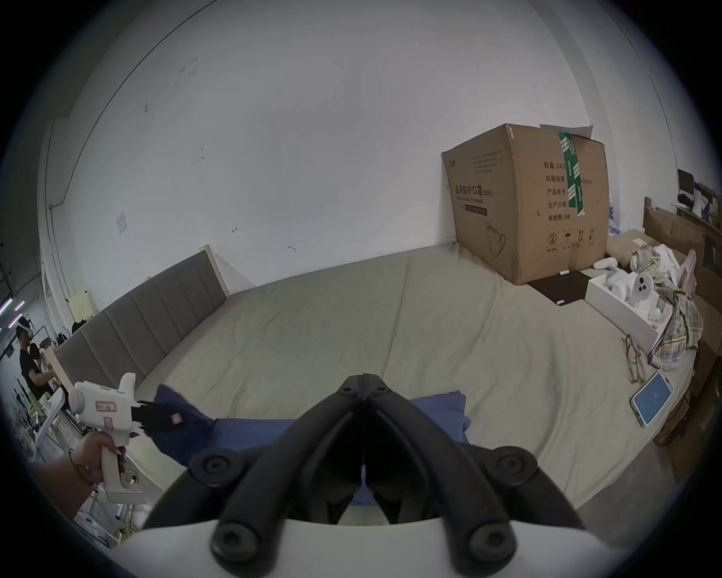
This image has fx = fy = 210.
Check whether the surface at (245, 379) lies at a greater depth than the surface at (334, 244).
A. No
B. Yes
A
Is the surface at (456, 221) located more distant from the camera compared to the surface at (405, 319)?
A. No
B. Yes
B
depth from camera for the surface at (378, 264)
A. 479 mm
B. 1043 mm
B
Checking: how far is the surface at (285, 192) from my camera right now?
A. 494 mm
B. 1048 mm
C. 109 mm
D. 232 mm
B
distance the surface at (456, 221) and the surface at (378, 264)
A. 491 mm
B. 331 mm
A
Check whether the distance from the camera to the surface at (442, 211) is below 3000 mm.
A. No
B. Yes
B
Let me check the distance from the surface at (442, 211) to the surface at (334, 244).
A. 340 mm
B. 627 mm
B
